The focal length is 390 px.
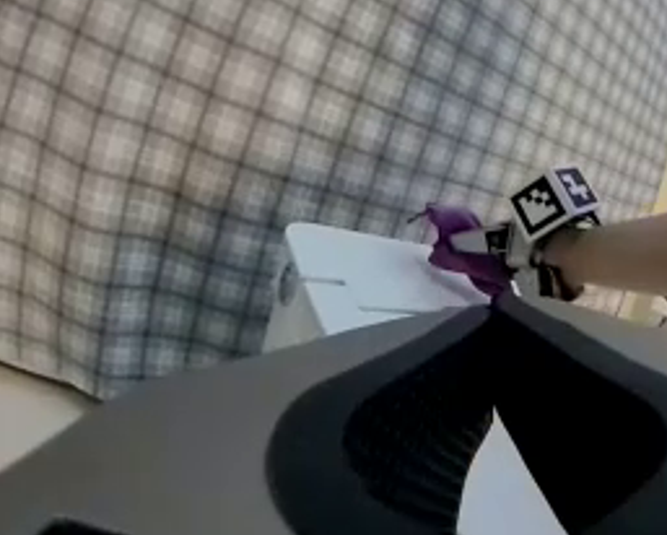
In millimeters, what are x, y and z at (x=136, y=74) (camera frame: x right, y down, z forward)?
(-298, -245, 530)

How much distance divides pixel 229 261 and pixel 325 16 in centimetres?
42.1

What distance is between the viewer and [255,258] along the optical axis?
0.70m

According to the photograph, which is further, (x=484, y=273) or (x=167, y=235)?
(x=167, y=235)

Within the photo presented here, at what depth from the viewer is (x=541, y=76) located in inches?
27.55

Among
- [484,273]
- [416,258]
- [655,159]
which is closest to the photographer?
[484,273]

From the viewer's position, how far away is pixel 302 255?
19.04 inches

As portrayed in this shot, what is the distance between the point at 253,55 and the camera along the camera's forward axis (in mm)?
547

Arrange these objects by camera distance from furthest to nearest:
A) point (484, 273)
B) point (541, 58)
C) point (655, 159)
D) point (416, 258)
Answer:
point (655, 159)
point (541, 58)
point (416, 258)
point (484, 273)

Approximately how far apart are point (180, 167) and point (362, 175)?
0.959ft

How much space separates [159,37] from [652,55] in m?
1.28

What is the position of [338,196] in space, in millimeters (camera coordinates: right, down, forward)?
(6, -121, 695)

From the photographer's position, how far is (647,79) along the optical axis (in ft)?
2.70

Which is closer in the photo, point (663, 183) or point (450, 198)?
point (450, 198)

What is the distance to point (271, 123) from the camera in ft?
1.97

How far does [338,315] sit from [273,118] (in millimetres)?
347

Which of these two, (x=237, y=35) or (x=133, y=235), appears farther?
(x=133, y=235)

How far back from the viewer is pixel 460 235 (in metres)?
0.52

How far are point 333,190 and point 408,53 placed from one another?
274mm

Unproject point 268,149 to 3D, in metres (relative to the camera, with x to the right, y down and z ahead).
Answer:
(-0.107, -0.176, 0.620)

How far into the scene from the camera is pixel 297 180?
65.8 centimetres

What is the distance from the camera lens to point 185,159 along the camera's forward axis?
605mm

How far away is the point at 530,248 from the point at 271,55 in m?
0.46
